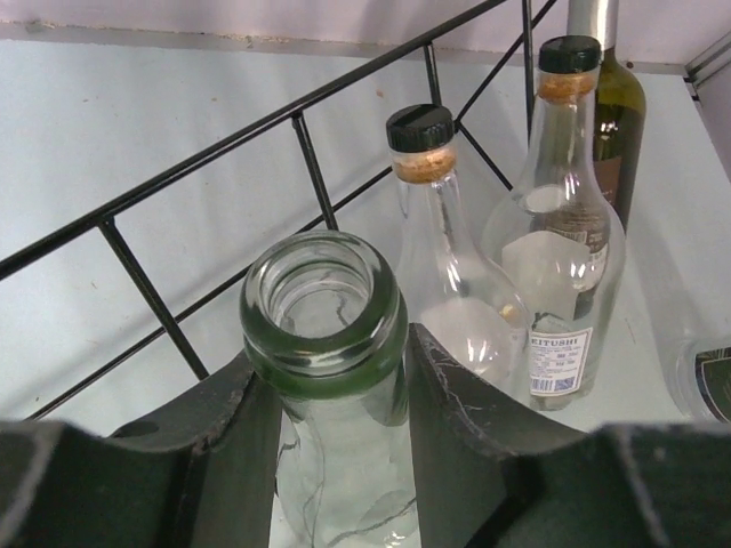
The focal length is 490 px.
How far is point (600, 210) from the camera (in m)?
0.28
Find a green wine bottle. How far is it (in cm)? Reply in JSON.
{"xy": [626, 90], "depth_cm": 30.8}
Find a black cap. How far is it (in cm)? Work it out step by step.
Pixel: (422, 122)
Edges: (388, 133), (453, 122)
Span in pixels = √((453 - 388)² + (133 - 122)²) = 66 px
Real span ≈ 2.7 cm
Depth = focal length · real span / span in pixels = 490 · 2.7 / 66 = 20.0 cm
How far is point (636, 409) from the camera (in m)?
0.46
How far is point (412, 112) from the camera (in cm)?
20.8
